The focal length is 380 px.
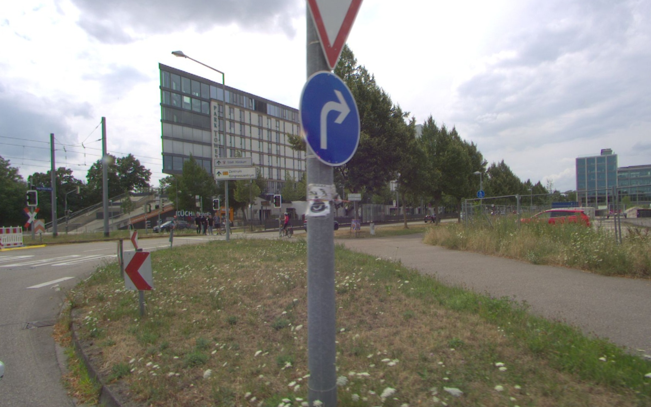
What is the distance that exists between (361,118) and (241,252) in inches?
530

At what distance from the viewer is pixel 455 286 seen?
763 centimetres

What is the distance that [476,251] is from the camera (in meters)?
13.3

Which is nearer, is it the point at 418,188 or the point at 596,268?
the point at 596,268

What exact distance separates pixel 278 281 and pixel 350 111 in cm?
565

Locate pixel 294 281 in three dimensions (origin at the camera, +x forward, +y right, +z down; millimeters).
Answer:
(7739, -622, 1542)

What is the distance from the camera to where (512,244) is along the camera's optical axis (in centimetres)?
1203

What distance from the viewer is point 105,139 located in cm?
2903

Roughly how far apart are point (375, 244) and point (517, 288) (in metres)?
12.4

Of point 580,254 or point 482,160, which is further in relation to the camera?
point 482,160

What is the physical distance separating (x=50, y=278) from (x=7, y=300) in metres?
2.59

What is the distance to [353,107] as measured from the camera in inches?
111

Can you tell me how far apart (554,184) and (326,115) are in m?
69.0

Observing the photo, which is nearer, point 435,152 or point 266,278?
point 266,278

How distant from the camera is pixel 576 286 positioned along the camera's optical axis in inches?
280

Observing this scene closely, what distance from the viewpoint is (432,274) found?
30.3ft

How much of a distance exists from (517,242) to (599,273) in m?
3.42

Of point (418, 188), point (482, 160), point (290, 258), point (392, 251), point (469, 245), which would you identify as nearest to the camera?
point (290, 258)

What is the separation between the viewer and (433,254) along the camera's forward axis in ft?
44.3

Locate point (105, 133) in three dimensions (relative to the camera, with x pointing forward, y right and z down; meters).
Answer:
(29.06, -16.29, -4.94)

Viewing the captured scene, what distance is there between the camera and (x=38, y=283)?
883cm

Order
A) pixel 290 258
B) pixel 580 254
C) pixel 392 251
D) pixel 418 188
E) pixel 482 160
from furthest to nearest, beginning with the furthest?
1. pixel 482 160
2. pixel 418 188
3. pixel 392 251
4. pixel 290 258
5. pixel 580 254

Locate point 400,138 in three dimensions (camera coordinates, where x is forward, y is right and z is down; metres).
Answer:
(27.54, 5.45, -4.54)
